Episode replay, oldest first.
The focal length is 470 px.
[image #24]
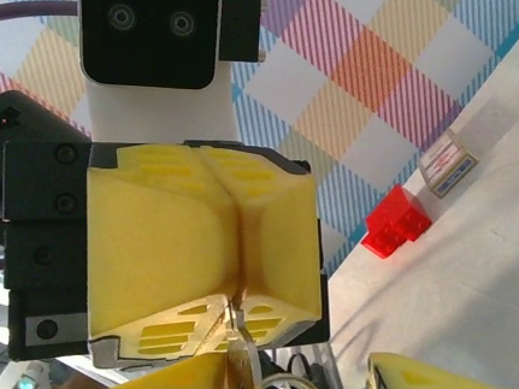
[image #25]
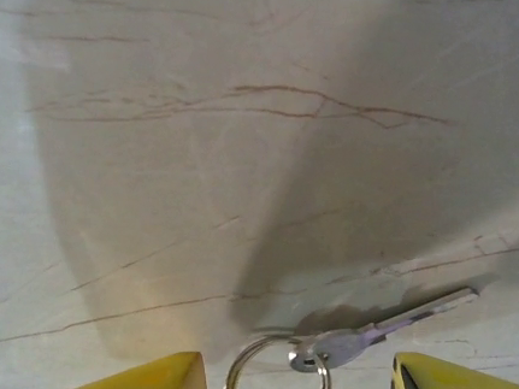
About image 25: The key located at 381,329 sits 0.02 m from the gripper's fingertips.
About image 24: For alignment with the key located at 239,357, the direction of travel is left.
